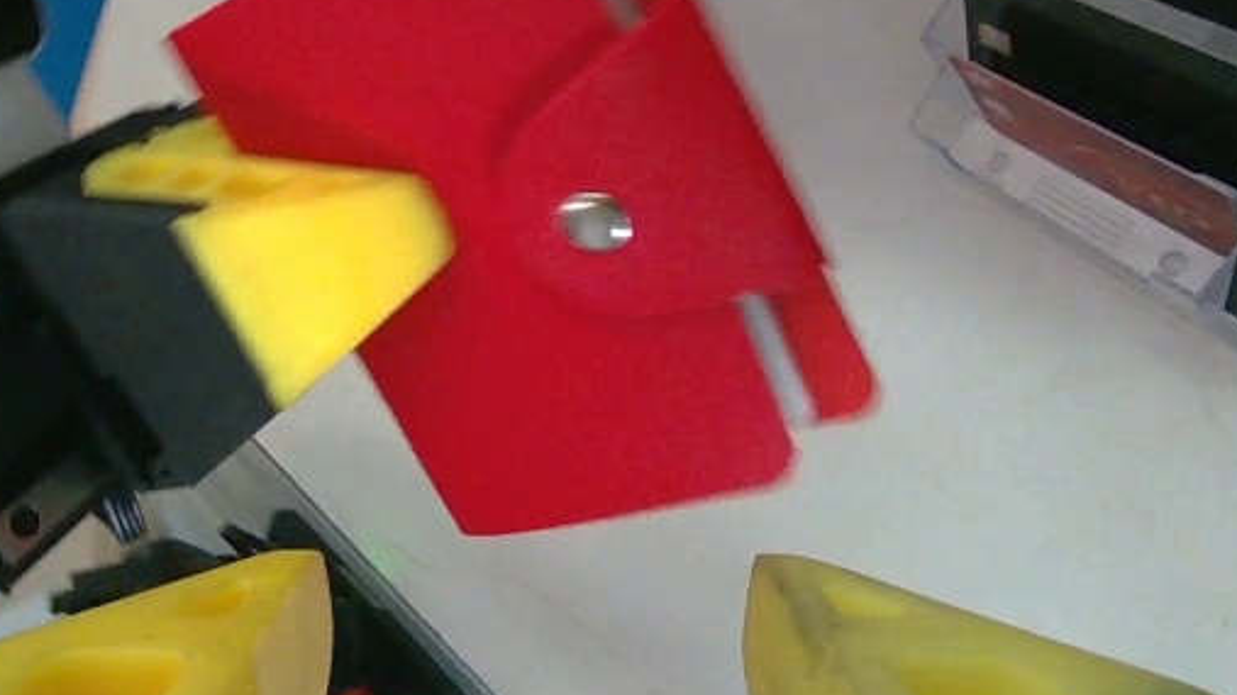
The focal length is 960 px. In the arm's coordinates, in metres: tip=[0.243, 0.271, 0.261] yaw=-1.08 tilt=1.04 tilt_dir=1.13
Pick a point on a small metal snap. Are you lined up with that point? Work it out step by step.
Small metal snap: at (589, 225)
Going straight down, the gripper lands at: (1193, 566)
Gap right in the image ≈ -0.022 m
Gap up in the image ≈ 0.052 m
Image right, in the arm's axes = (cos(yaw), sin(yaw)) = (cos(-1.08), sin(-1.08)) = (0.471, -0.882)
Image up, in the arm's axes = (-sin(yaw), cos(yaw)) = (0.882, 0.471)
Move = gap right × image right + gap up × image up = -0.022 × (0.471, -0.882) + 0.052 × (0.882, 0.471) = (0.036, 0.044) m
Target = tip + move = (0.243, 0.271) + (0.036, 0.044) = (0.279, 0.315) m
Distance to move = √(0.036² + 0.044²) = 0.057 m
Lined up (within 0.02 m)? 0.057 ≥ 0.02, so no
